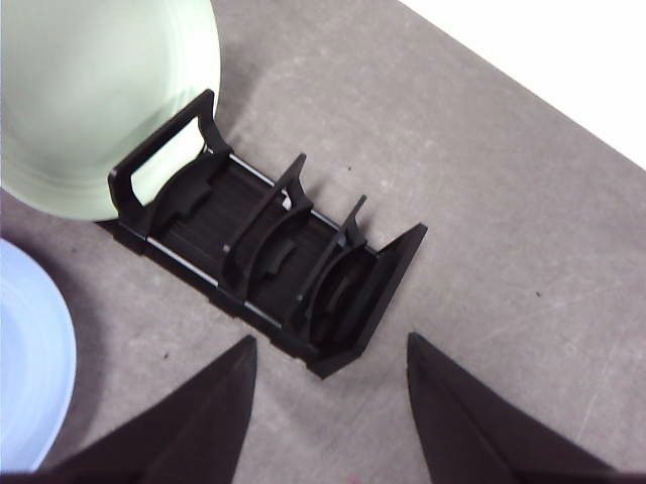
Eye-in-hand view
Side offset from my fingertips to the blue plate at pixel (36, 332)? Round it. Roughly 18 centimeters to the left for the blue plate at pixel (36, 332).
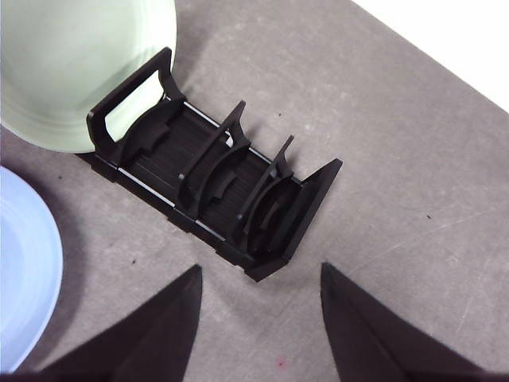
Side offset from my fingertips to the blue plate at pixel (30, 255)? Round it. Roughly 18 centimeters to the left for the blue plate at pixel (30, 255).
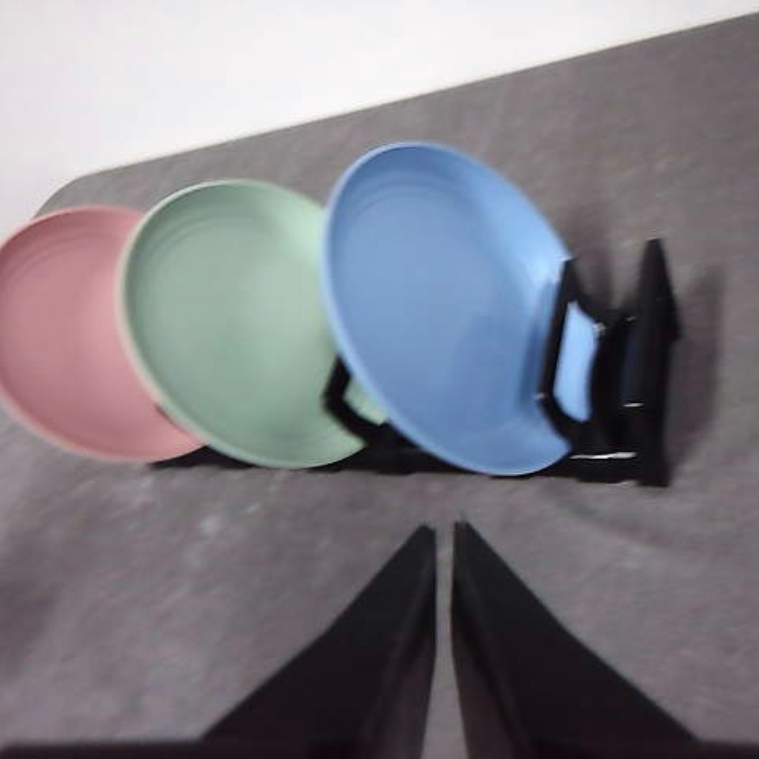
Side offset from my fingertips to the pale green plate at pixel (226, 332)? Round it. Roughly 14 centimeters to the left for the pale green plate at pixel (226, 332).
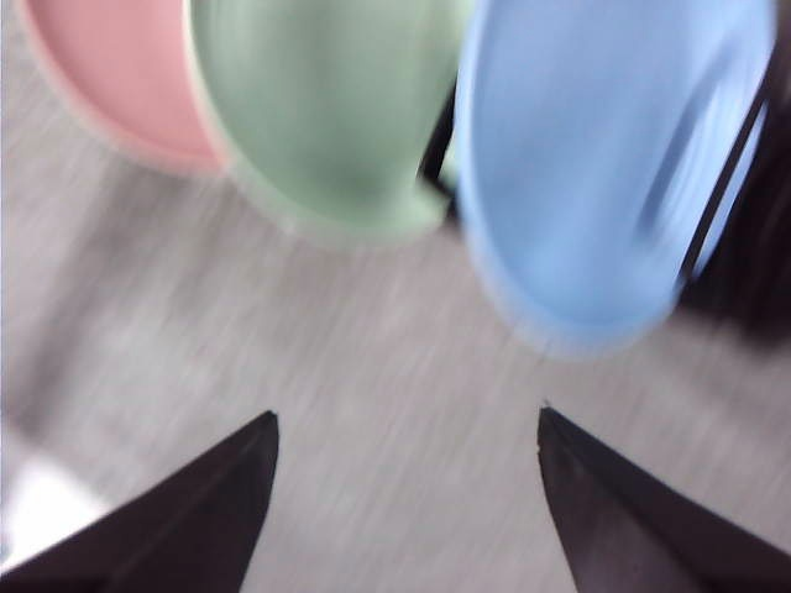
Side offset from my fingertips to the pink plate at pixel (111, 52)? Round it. Roughly 18 centimeters to the left for the pink plate at pixel (111, 52).
